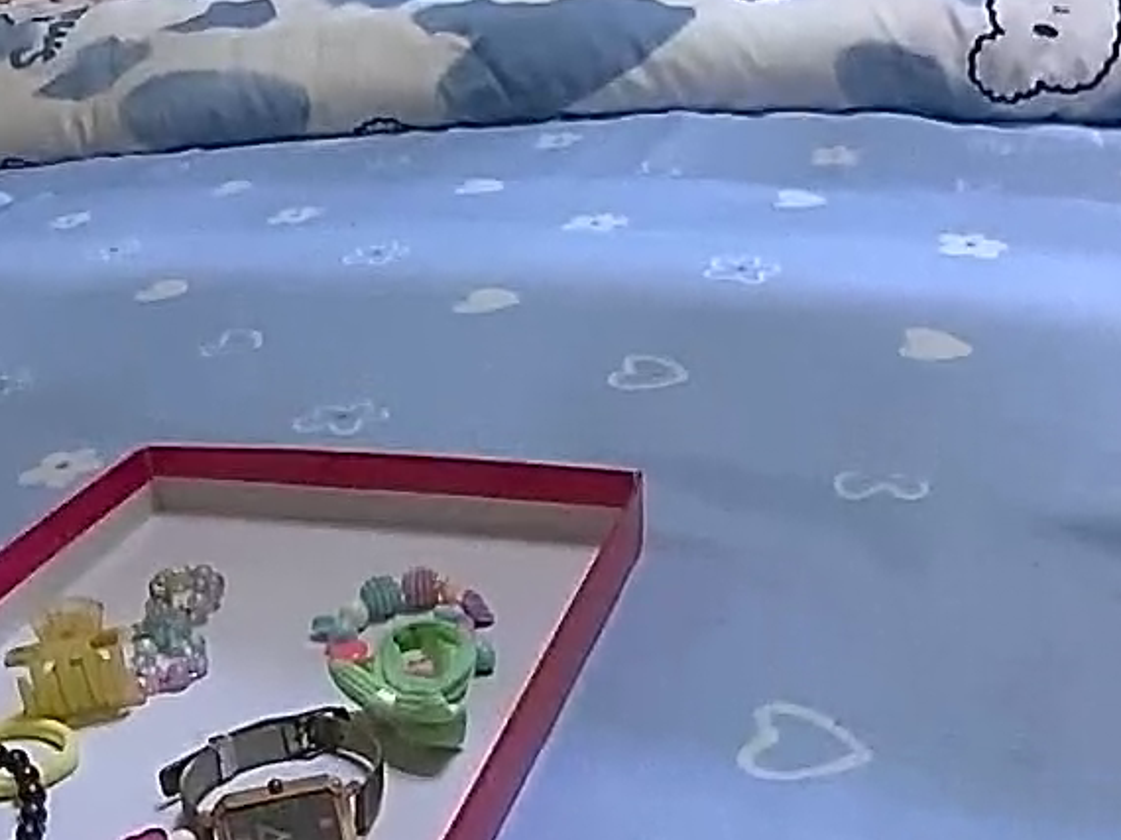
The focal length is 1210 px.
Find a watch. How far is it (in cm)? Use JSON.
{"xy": [297, 827], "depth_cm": 29.2}
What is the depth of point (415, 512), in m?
0.455
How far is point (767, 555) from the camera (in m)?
0.401
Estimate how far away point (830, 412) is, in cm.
48.5
